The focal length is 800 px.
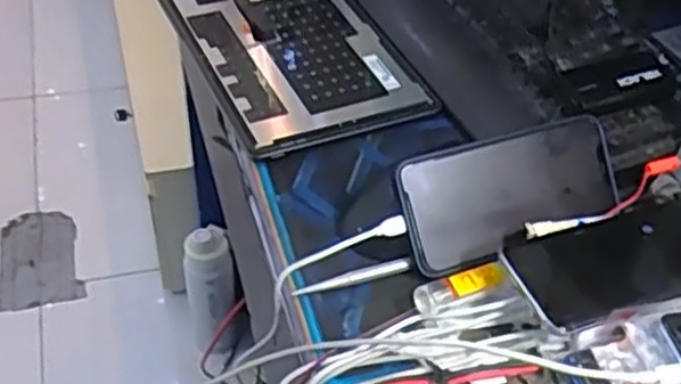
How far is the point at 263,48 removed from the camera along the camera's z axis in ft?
2.393

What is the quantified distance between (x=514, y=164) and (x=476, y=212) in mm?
44

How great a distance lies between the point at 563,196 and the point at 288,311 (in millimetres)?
209

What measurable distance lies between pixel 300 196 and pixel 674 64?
34.6 cm

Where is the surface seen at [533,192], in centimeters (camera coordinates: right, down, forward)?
(13.4, 0.1, 55.6)

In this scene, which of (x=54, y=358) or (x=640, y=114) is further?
(x=54, y=358)

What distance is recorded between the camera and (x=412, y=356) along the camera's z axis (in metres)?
0.477

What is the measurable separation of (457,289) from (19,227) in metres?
1.414

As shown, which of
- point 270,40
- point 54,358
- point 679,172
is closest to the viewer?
point 679,172

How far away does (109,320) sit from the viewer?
159.7cm

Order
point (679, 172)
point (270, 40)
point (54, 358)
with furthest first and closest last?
point (54, 358) → point (270, 40) → point (679, 172)

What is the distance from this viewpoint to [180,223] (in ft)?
4.745

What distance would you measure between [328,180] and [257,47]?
173 millimetres

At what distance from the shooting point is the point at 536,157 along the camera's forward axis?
1.836 feet

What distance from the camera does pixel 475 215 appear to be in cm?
54.3

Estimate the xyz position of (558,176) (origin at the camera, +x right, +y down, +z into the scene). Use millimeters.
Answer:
(153, -10, 562)

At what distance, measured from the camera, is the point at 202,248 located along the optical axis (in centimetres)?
132.5

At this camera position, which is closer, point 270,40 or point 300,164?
point 300,164

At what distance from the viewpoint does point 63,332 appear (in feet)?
5.223

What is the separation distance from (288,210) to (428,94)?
0.177 m

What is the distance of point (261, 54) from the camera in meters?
0.731

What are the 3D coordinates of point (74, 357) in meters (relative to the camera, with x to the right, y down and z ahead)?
(-0.535, 0.334, 1.603)
